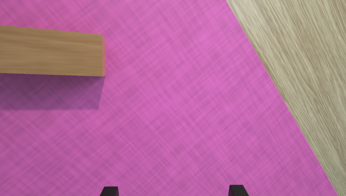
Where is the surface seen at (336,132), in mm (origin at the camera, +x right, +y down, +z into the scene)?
(1124, 234, 1298)

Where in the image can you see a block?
[51, 52]

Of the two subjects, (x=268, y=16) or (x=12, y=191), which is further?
(x=268, y=16)

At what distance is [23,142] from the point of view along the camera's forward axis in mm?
176

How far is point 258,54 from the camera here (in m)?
1.05

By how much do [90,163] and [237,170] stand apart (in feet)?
0.59

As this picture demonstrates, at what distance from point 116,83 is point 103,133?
5.4 cm

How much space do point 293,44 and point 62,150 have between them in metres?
1.28

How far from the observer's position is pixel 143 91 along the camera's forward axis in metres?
0.20

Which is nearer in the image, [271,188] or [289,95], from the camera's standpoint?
[271,188]

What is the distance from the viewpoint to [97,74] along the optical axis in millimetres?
152

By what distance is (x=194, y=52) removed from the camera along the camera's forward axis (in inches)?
8.20

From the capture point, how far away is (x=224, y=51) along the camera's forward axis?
218 millimetres

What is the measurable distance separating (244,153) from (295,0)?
118.8 centimetres

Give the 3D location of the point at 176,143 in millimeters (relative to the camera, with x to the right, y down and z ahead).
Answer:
(4, 52, 217)

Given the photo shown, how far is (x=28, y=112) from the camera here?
17.3 centimetres

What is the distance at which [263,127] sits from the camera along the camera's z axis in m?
0.25
